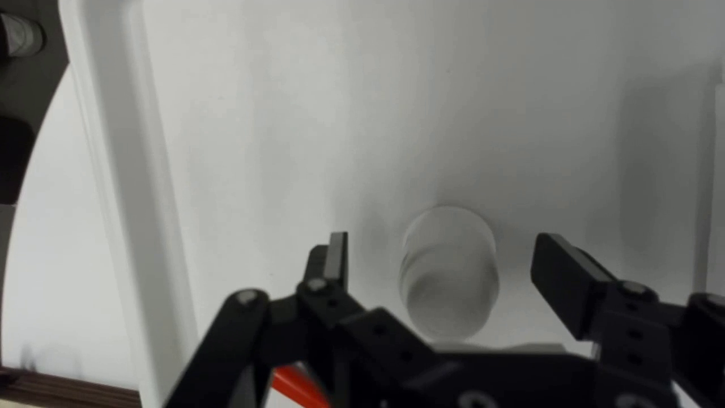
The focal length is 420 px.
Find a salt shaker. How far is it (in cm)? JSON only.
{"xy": [450, 278], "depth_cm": 13.3}
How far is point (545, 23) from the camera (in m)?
0.180
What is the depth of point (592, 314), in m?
0.129
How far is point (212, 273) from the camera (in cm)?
24.6
